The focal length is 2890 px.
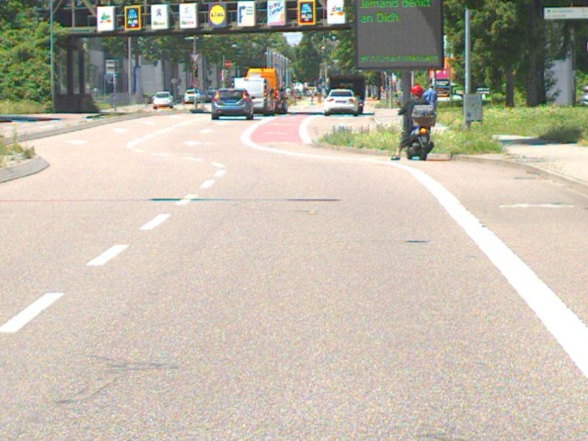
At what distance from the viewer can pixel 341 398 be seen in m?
14.0

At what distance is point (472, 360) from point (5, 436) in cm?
410

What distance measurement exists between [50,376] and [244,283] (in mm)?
6559

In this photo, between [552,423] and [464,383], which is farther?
[464,383]

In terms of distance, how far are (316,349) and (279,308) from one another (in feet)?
9.23

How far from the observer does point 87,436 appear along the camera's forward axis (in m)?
12.4

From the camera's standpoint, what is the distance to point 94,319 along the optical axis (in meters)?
18.1

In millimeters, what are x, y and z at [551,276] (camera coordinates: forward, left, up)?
(22236, -1982, -430)

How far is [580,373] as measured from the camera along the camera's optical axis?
15209 millimetres

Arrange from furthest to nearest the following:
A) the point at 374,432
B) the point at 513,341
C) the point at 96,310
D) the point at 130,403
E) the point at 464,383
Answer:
1. the point at 96,310
2. the point at 513,341
3. the point at 464,383
4. the point at 130,403
5. the point at 374,432

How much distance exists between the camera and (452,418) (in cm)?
1315

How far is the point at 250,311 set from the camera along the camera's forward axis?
1878 cm

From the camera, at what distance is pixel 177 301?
777 inches

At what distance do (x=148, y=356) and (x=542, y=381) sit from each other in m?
2.40

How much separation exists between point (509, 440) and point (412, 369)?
2.96 m

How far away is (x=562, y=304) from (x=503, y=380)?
4845mm

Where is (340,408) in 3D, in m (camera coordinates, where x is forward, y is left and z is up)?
(13.60, -0.22, -0.88)

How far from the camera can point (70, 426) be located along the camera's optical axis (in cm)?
1279

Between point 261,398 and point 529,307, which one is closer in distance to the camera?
point 261,398

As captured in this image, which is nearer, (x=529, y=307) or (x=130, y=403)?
(x=130, y=403)

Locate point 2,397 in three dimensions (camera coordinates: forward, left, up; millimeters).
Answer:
(13869, 1389, -837)

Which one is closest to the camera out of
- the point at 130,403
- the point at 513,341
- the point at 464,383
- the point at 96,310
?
the point at 130,403

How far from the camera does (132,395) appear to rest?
46.0 feet
